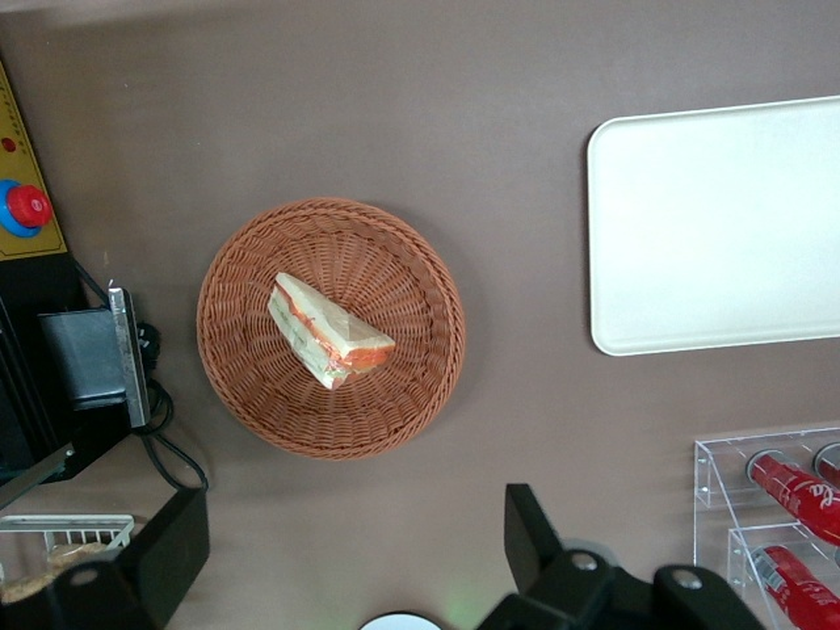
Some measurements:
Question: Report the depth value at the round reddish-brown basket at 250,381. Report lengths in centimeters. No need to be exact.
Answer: 59 cm.

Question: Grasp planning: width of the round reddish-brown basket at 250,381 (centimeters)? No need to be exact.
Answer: 29 cm.

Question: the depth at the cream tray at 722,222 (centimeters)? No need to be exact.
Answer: 57 cm.

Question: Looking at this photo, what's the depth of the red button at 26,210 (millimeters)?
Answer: 509 mm.

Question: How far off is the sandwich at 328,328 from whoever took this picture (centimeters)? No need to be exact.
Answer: 49 cm.

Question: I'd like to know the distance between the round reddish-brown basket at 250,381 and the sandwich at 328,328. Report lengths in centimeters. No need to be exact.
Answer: 16 cm.

